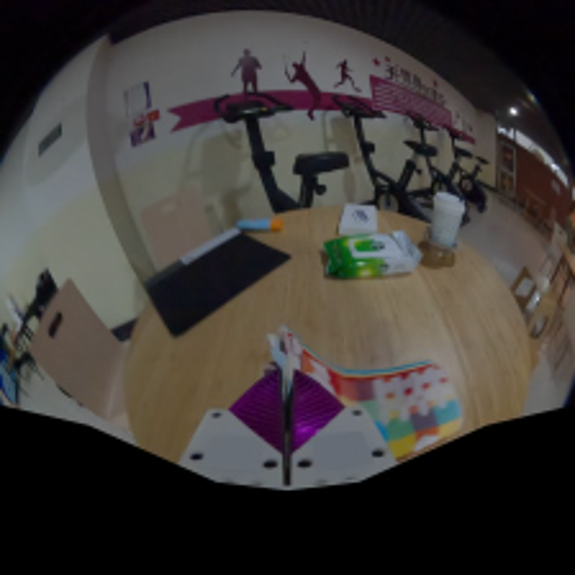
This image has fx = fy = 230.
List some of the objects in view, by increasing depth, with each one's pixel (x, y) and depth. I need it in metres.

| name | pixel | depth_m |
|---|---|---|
| white paper cup | [447, 211] | 0.399 |
| green wet wipes pack | [373, 255] | 0.443 |
| black clipboard | [204, 281] | 0.494 |
| white box | [355, 219] | 0.607 |
| black exercise bike | [257, 106] | 1.174 |
| black exercise bike | [391, 193] | 1.773 |
| black exercise bike | [440, 180] | 2.240 |

